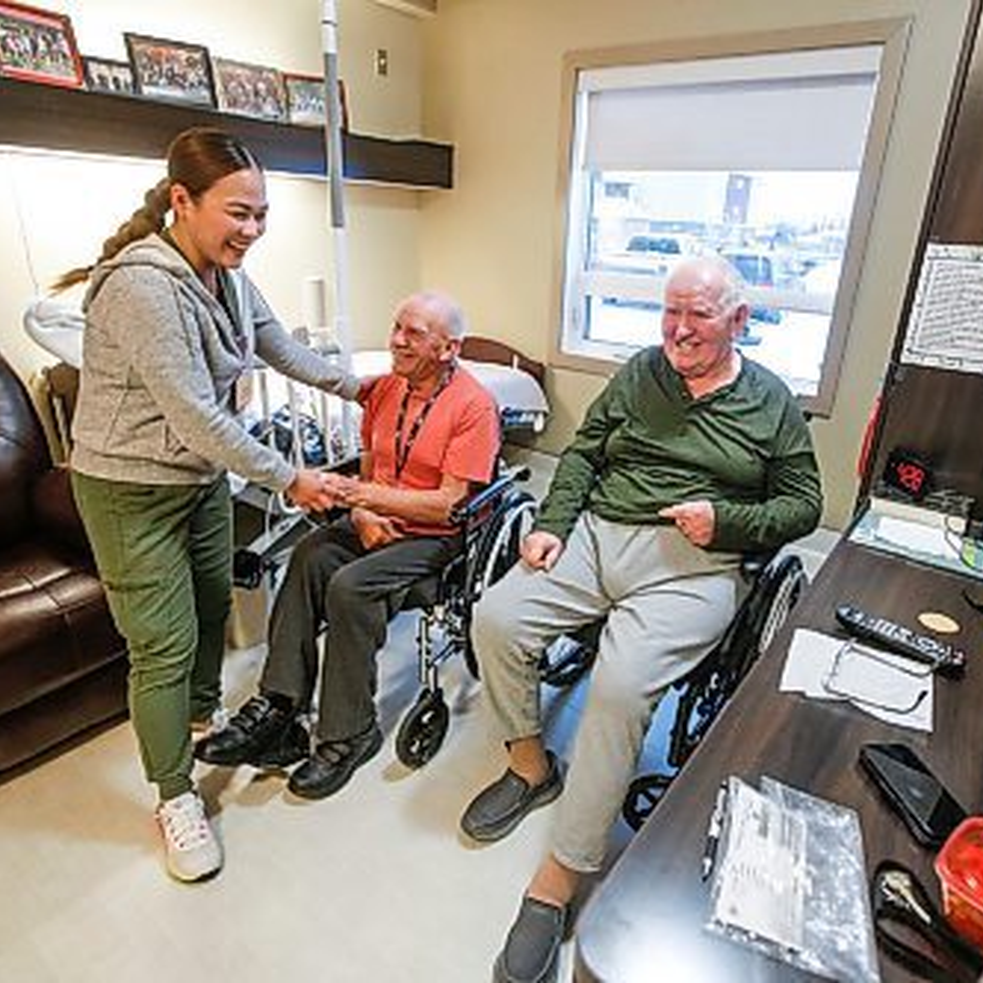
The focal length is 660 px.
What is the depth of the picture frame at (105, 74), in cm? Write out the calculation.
Opposite edges: (82, 72), (134, 79)
True span ≈ 18.9 cm
Apparent span = √((134 − 82)² + (79 − 72)²) = 52 px
Distance = focal length × true span / apparent span = 660 × 18.9 / 52 = 239.9 cm
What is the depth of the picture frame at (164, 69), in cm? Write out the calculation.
Opposite edges: (125, 33), (215, 105)
True span ≈ 44.5 cm
Apparent span = √((215 − 125)² + (105 − 33)²) = 115 px
Distance = focal length × true span / apparent span = 660 × 44.5 / 115 = 255.4 cm
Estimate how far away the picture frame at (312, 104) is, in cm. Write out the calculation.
Opposite edges: (285, 101), (345, 101)
True span ≈ 27.4 cm
Apparent span = 345 − 285 = 60 px
Distance = focal length × true span / apparent span = 660 × 27.4 / 60 = 301.4 cm
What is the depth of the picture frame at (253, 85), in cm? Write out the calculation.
Opposite edges: (215, 91), (283, 91)
True span ≈ 28.8 cm
Apparent span = 283 − 215 = 68 px
Distance = focal length × true span / apparent span = 660 × 28.8 / 68 = 279.5 cm
